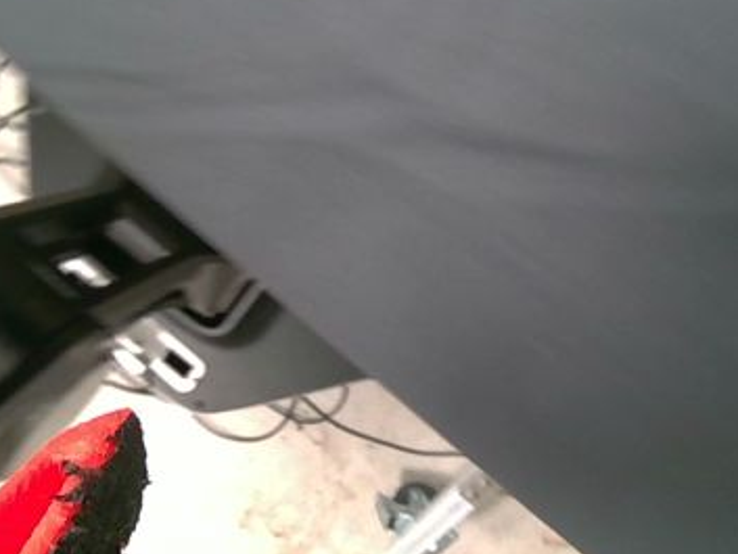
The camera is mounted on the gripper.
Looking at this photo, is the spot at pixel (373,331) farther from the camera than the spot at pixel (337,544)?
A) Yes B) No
B) No
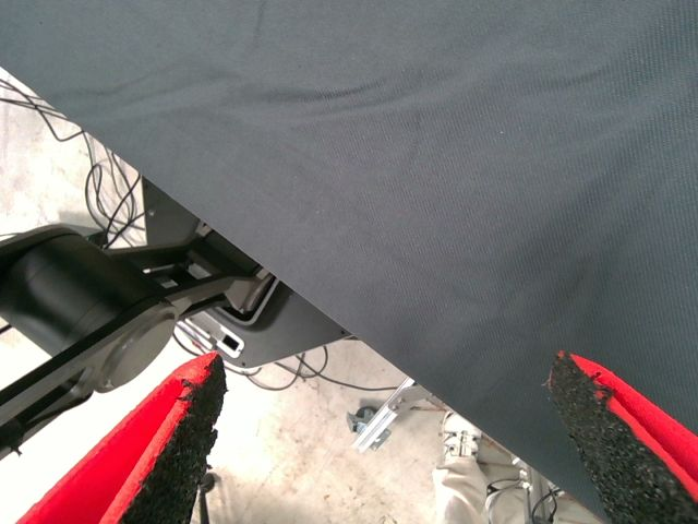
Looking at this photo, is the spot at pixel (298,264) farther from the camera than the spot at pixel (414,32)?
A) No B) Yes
B) Yes
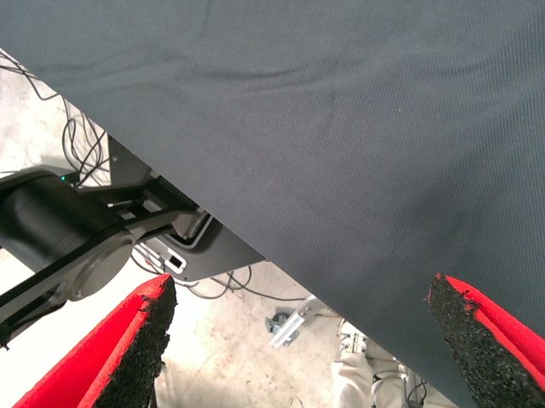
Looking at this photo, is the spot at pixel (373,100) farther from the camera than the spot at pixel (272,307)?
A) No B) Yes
A) No
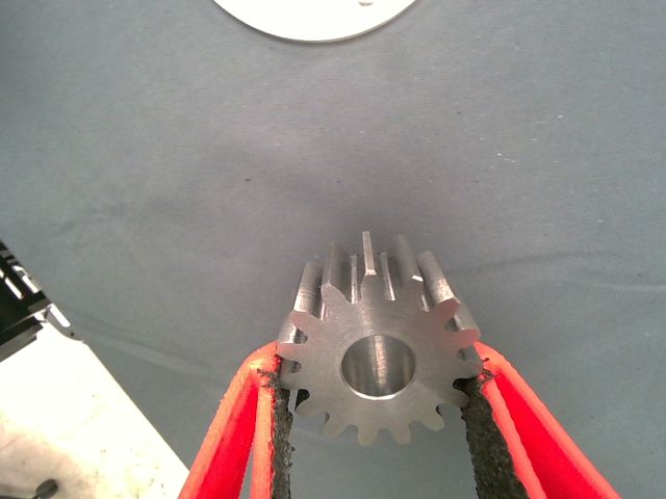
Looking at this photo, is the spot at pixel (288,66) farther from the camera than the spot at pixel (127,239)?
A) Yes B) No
B) No
